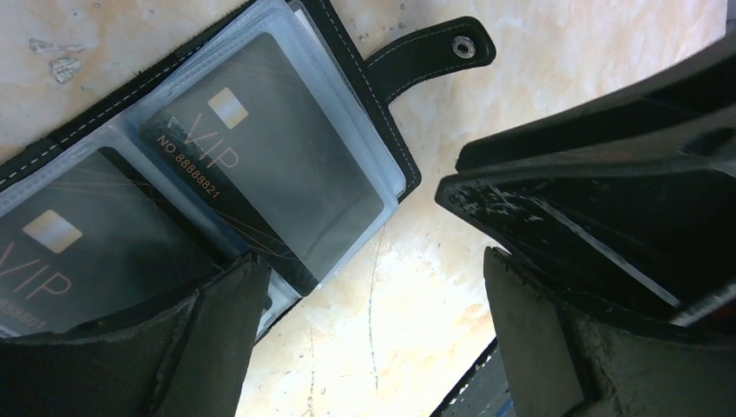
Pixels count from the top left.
[request] camera to the spot at (424,214) distance pls
I need it in centimeters. Round it. Format: JSON
[reply] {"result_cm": 20}
[request] camera to the spot at (49,100) distance pls
I need it in centimeters. Round it. Format: JSON
[reply] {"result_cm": 11}
[request] camera to the spot at (507,241) distance pls
I need it in centimeters. Round it. Format: JSON
[reply] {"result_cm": 13}
[request] camera to the spot at (517,100) distance pls
I need it in centimeters. Round it. Format: JSON
[reply] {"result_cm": 22}
[request] camera to the spot at (549,298) distance pls
I need it in centimeters. Round it. Format: JSON
[reply] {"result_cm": 9}
[request] camera to the spot at (642,249) distance pls
I need it in centimeters. Round it. Format: JSON
[reply] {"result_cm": 10}
